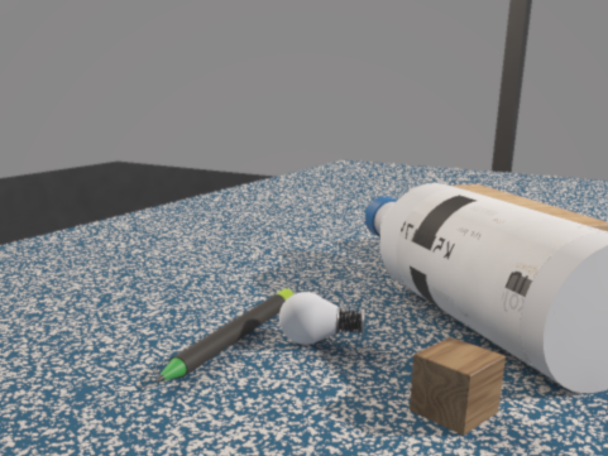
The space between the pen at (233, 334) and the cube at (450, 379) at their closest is 9.8 centimetres.
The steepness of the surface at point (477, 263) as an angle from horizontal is 68 degrees.
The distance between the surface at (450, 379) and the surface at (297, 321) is 9.3 centimetres.
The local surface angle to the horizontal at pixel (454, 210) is 32 degrees.
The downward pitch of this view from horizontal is 13 degrees.
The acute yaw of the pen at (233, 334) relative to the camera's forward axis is 26 degrees.
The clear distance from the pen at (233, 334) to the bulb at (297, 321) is 1.6 centimetres.
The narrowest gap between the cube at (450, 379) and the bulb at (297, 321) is 5.3 centimetres.
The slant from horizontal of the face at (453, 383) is 90 degrees.
